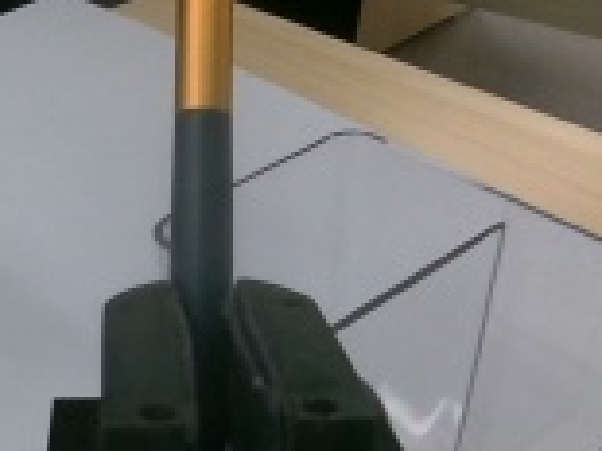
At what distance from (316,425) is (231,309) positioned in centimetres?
2.3

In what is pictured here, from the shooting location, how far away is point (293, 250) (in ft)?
0.67

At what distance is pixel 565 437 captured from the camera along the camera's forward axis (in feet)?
0.64

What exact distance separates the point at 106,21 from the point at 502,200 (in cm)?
39.7

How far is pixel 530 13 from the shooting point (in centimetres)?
156.7

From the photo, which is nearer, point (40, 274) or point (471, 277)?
point (471, 277)

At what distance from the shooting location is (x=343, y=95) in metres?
0.48

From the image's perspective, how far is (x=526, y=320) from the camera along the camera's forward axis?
189 millimetres

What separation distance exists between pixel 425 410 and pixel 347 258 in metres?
0.04

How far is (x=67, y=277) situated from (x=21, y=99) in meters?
0.16

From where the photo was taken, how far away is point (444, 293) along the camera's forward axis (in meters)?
0.18

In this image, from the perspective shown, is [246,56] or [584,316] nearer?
[584,316]

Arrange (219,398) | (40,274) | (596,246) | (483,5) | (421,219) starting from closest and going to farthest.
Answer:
(219,398) < (596,246) < (421,219) < (40,274) < (483,5)

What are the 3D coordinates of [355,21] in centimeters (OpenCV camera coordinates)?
(7.6, -31.8, 140.3)

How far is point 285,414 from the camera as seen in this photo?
71mm

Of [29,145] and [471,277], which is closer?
[471,277]

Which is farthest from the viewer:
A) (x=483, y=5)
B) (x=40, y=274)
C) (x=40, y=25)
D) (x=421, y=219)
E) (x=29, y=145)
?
(x=483, y=5)

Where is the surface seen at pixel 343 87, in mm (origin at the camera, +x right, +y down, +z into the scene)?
(21, -76, 493)

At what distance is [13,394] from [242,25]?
36.0cm

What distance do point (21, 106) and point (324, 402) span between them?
396 mm

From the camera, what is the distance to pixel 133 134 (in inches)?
16.05

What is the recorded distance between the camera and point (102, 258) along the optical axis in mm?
327

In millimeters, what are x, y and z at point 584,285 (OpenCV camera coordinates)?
(53, 12, 175)
